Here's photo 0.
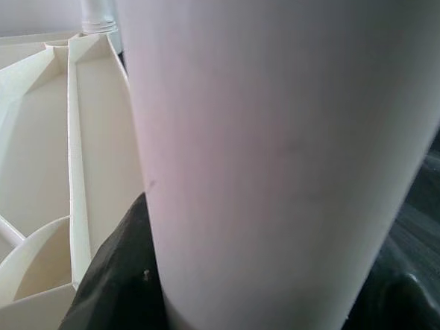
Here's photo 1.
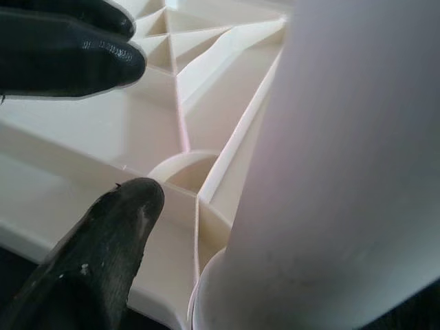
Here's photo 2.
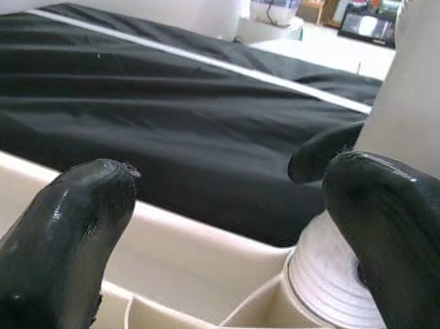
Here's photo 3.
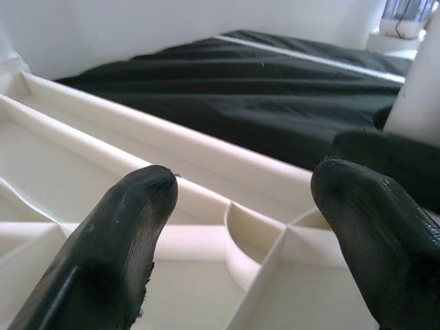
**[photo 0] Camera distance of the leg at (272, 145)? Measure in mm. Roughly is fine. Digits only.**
50

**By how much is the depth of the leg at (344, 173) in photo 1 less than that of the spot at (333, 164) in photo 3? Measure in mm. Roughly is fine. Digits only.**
48

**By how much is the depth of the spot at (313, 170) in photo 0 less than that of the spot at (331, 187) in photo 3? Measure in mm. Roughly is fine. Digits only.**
36

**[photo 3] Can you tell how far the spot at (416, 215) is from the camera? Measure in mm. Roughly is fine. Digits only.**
62

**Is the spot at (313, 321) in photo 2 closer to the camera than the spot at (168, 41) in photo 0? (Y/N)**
N.

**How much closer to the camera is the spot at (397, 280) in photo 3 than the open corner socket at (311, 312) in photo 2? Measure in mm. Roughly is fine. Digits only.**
126

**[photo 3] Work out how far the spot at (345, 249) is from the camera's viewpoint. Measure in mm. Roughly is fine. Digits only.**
83

